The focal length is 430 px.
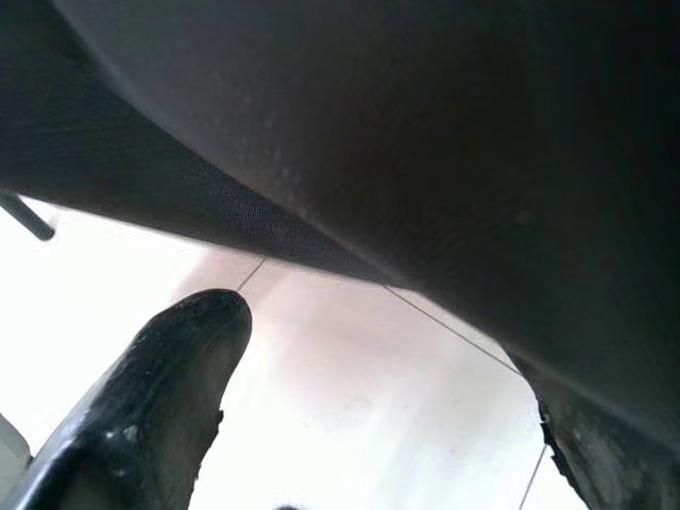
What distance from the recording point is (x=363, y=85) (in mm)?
61

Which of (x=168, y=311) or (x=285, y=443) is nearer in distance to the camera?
(x=168, y=311)

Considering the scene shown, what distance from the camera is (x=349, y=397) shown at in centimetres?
71.6

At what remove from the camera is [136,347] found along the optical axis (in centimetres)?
7.0

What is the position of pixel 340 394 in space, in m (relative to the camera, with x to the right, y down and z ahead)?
(0.006, 0.242, 0.717)

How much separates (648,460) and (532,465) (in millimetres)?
763

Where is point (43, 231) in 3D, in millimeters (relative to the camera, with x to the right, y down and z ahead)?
(-549, -32, 812)

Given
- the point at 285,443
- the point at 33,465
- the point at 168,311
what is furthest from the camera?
the point at 285,443

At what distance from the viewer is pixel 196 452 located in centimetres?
7.4

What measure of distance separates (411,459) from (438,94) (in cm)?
72.0

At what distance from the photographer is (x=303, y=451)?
2.195 ft

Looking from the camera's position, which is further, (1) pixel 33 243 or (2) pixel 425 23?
(1) pixel 33 243

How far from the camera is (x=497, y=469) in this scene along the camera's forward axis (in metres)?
0.684

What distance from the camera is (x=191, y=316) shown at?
0.081m

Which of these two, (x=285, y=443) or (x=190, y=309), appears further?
(x=285, y=443)

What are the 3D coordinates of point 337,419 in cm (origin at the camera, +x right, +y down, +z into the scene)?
(0.0, 27.4, 69.7)

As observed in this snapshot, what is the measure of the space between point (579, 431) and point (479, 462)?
718mm

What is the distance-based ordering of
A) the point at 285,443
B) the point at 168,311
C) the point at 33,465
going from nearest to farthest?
1. the point at 33,465
2. the point at 168,311
3. the point at 285,443

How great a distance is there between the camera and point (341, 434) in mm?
687

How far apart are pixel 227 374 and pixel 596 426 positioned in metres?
0.068

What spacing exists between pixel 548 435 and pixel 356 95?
7.4 centimetres

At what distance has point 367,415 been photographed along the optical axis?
704mm

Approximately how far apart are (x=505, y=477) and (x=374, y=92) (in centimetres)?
77.2
